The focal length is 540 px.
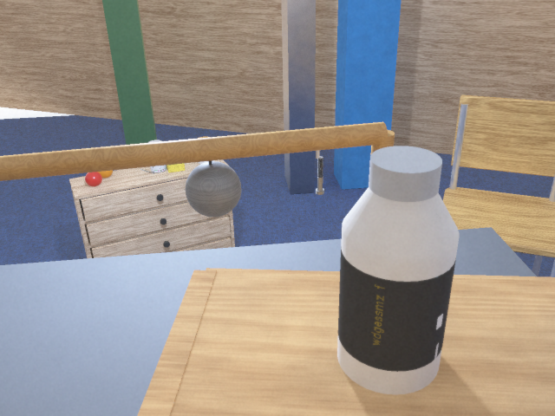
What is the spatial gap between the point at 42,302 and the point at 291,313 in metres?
0.724

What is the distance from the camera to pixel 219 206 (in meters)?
0.529

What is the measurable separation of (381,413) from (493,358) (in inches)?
2.83

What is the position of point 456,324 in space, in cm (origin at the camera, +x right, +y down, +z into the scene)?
(10.0, 6.5, 30.0)

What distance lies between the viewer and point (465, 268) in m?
0.964

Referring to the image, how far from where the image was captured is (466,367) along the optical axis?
10.68 inches

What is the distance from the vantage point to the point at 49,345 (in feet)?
2.668

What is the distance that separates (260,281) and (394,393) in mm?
116

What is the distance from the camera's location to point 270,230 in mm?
2872

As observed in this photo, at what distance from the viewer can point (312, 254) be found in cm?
101.7

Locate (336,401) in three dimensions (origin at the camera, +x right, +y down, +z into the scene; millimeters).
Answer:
(28, 92, 254)

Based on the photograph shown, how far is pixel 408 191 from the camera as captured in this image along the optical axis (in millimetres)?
219

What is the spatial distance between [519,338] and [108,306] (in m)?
0.736

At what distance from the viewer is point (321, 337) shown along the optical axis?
294 mm

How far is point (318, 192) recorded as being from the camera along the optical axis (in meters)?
0.568

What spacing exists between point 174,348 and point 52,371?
0.567m

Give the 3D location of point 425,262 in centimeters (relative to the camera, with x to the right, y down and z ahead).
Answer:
(6.1, 2.2, 22.2)
